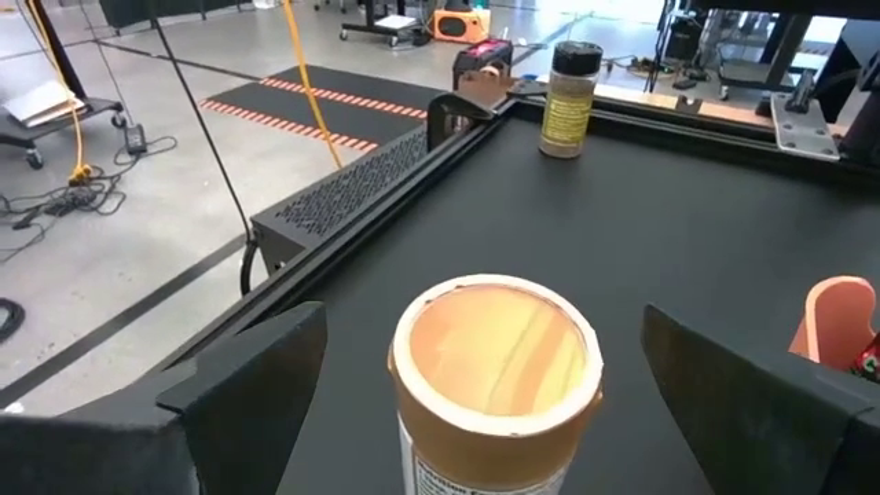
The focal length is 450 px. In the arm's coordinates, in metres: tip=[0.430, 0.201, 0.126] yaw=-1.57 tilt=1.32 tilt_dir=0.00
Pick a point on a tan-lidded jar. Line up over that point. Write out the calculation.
Tan-lidded jar: pixel (497, 356)
Where the gripper would land: (480, 381)
Offset right in the image ≈ 0.005 m
Offset up in the image ≈ 0.008 m
Image right, in the arm's axes = (cos(yaw), sin(yaw)) = (cos(-1.57), sin(-1.57)) = (0.001, -1.000)
Image up, in the arm's axes = (-sin(yaw), cos(yaw)) = (1.000, 0.001)
Move = offset right × image right + offset up × image up = 0.005 × (0.001, -1.000) + 0.008 × (1.000, 0.001) = (0.008, -0.005) m
New position = tip + move = (0.430, 0.201) + (0.008, -0.005) = (0.438, 0.196) m
Length of the move = √(0.008² + (-0.005)²) = 0.009 m
Already lined up (within 0.02 m)? 0.009 < 0.02, so yes
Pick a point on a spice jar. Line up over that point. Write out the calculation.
Spice jar: pixel (575, 54)
Where the gripper would land: (480, 381)
Offset right in the image ≈ 0.109 m
Offset up in the image ≈ 0.363 m
Image right, in the arm's axes = (cos(yaw), sin(yaw)) = (cos(-1.57), sin(-1.57)) = (0.001, -1.000)
Image up, in the arm's axes = (-sin(yaw), cos(yaw)) = (1.000, 0.001)
Move = offset right × image right + offset up × image up = 0.109 × (0.001, -1.000) + 0.363 × (1.000, 0.001) = (0.363, -0.109) m
New position = tip + move = (0.430, 0.201) + (0.363, -0.109) = (0.793, 0.092) m
Length of the move = √(0.363² + (-0.109)²) = 0.379 m
Already lined up (within 0.02 m)? 0.379 ≥ 0.02, so no
